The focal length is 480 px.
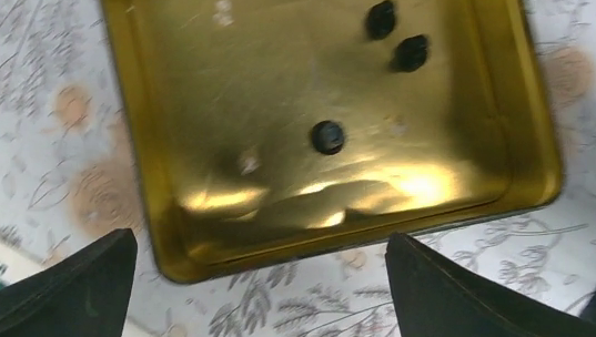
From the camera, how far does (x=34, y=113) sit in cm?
24.8

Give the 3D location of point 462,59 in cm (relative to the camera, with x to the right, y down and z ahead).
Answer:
(8.3, -5.5, 24.8)

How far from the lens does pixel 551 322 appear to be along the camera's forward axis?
0.080 m

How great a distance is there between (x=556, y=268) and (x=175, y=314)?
0.199 metres

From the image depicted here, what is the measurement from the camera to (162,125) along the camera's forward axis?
24.4 cm

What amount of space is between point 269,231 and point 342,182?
0.045 metres

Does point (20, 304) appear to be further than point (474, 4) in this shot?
No

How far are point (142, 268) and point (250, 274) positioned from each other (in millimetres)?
57

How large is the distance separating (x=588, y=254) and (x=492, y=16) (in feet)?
0.430

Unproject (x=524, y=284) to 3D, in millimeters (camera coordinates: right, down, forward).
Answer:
(116, 60, 250)

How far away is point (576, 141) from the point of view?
9.97 inches

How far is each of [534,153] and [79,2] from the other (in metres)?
0.239

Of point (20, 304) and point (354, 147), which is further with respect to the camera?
point (354, 147)

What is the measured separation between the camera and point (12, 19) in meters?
0.249

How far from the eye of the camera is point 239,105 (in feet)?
0.808

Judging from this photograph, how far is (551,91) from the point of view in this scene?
25.3 cm

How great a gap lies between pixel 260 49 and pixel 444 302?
17.8 centimetres

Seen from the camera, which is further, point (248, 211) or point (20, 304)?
point (248, 211)

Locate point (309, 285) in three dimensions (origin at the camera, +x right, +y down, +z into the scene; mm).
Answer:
(5, 61, 248)

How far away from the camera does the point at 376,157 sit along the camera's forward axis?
0.247m

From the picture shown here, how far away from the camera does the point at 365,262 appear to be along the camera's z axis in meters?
0.248
